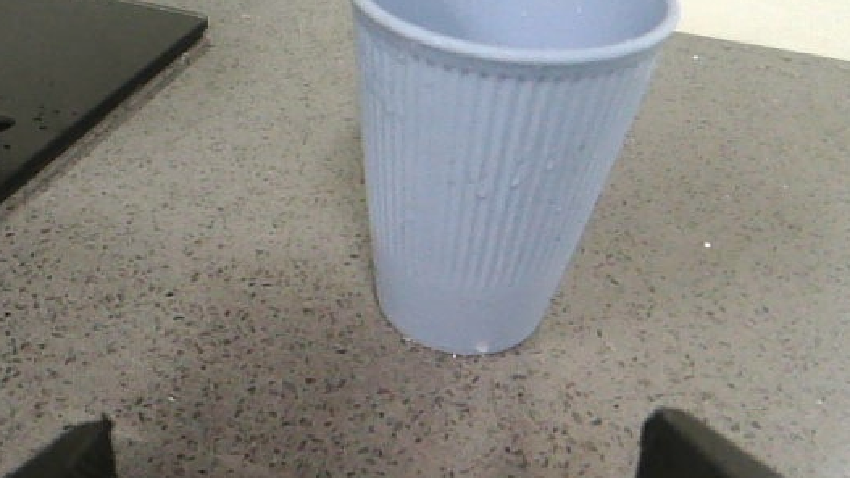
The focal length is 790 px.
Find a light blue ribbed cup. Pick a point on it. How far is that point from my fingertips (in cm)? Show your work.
Where the fingertips would meet: pixel (389, 472), depth ≈ 11.7 cm
Light blue ribbed cup: pixel (484, 234), depth ≈ 19.8 cm
Forward = object depth − fingertip depth = 19.8 − 11.7 = 8.1 cm
Right of the fingertips ≈ 2.4 cm
Down from the fingertips ≈ -3.7 cm
Straight-line distance = √(forward² + right² + down²) = √(8.1² + 2.4² + (-3.7)²) = 9.2 cm
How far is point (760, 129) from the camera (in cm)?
36.7
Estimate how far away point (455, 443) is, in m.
0.218
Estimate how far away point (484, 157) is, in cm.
18.0
